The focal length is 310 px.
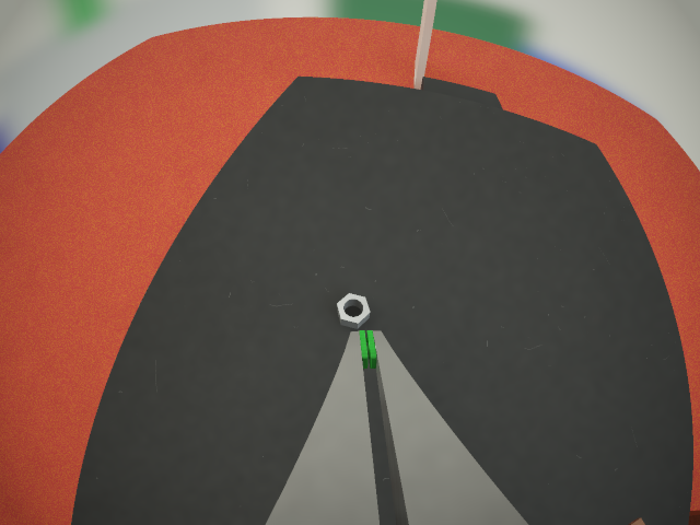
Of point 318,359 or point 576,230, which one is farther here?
point 576,230

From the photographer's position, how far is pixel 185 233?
23.7 cm

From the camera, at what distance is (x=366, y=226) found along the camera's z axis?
0.246m

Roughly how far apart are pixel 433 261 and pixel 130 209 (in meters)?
1.413

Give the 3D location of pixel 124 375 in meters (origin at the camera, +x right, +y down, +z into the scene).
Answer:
(-0.161, 0.081, 0.165)

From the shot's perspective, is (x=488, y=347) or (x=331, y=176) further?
(x=331, y=176)

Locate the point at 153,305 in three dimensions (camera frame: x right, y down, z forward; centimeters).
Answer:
(-15.0, 3.3, 19.8)

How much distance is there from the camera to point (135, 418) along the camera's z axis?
15.0cm

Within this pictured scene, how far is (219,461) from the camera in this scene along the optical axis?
0.470 feet

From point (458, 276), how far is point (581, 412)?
0.481 feet

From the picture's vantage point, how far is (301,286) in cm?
21.4

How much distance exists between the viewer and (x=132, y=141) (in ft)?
4.780

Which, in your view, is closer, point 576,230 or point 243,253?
point 243,253

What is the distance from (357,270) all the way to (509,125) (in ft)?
1.112

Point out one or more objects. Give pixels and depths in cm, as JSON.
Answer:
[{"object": "nut", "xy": [357, 303], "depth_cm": 20.2}]

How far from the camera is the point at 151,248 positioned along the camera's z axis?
3.312 feet

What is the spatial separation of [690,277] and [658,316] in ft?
6.473

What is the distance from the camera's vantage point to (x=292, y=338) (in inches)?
7.54
